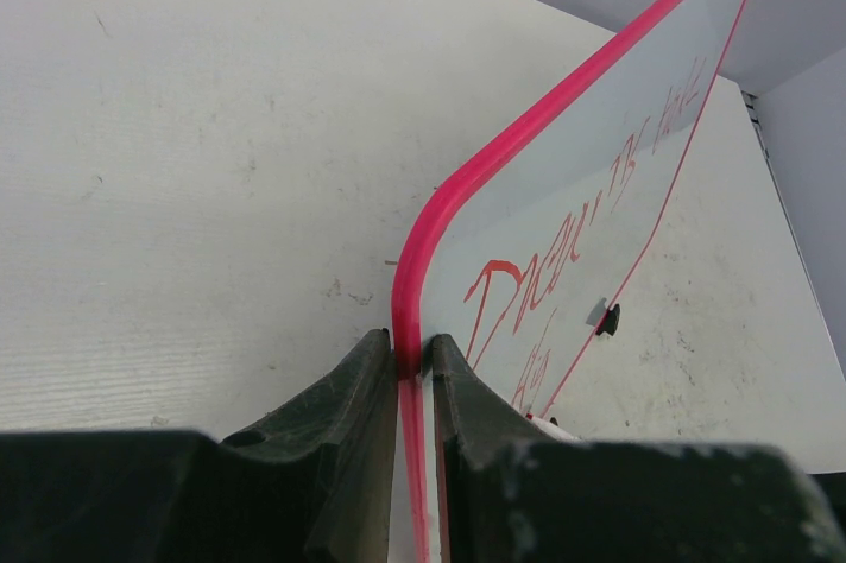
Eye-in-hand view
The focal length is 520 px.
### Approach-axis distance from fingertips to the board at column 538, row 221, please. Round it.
About 0.05 meters.

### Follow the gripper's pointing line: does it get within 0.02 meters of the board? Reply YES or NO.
NO.

